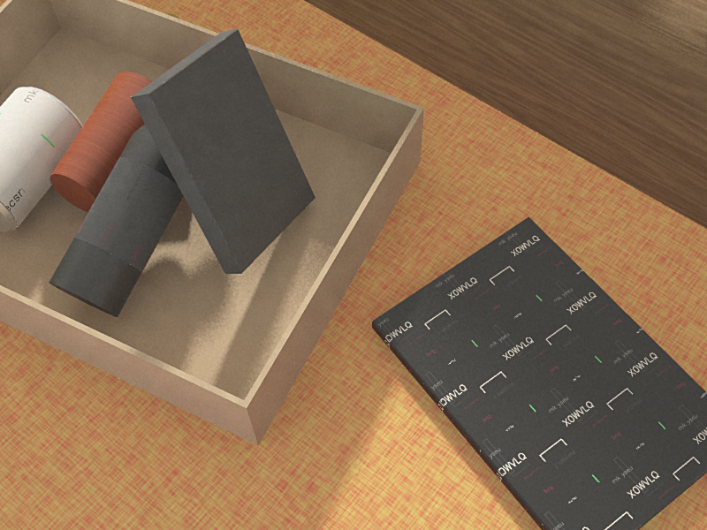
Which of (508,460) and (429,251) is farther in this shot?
(429,251)

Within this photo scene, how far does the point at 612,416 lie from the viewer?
698 mm

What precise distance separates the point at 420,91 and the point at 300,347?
307mm

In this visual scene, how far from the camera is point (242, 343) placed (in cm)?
74.6

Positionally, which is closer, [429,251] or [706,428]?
[706,428]

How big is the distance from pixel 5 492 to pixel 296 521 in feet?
0.72

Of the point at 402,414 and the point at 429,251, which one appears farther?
the point at 429,251

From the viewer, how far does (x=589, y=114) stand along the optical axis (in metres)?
1.10

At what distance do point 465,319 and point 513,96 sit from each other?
1.676 ft

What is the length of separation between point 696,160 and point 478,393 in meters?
0.49

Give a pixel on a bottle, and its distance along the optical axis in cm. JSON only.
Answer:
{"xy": [120, 228], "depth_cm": 72.0}

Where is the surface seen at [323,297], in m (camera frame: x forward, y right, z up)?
(0.715, -0.023, -0.025)

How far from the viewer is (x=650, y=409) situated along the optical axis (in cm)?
70.1

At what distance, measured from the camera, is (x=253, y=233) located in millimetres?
743

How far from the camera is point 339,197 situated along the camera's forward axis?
0.82m

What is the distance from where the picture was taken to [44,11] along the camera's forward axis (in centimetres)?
89.9

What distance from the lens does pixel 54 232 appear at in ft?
2.64

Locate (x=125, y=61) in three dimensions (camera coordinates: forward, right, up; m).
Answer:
(0.907, -0.224, 0.200)
